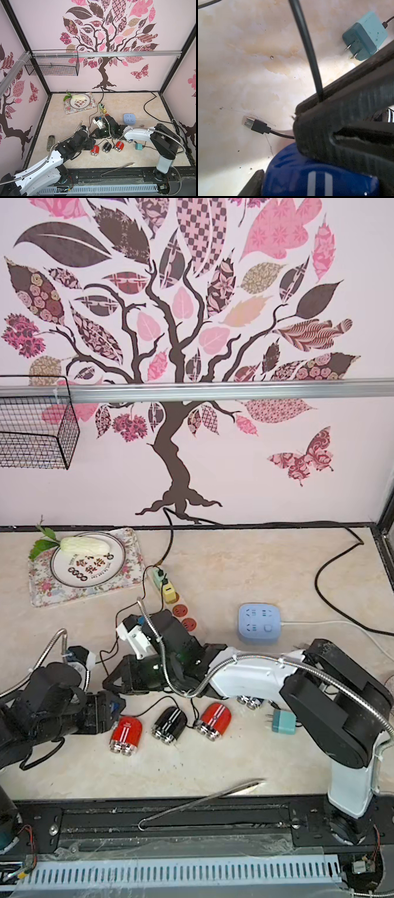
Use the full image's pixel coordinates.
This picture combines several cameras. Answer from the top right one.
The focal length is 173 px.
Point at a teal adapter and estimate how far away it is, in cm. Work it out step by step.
Position in the image: (365, 35)
Endpoints: (350, 51), (381, 23)
Apparent size = sqrt((381 - 350)**2 + (51 - 23)**2) = 42 px
Actual size ~ 5.1 cm
Depth = focal length * actual size / apparent size = 173 * 5.1 / 42 = 21.0 cm
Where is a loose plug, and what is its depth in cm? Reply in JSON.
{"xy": [253, 123], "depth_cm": 16.3}
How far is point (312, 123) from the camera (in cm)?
6.6
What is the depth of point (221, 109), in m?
0.16
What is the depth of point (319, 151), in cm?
6.9
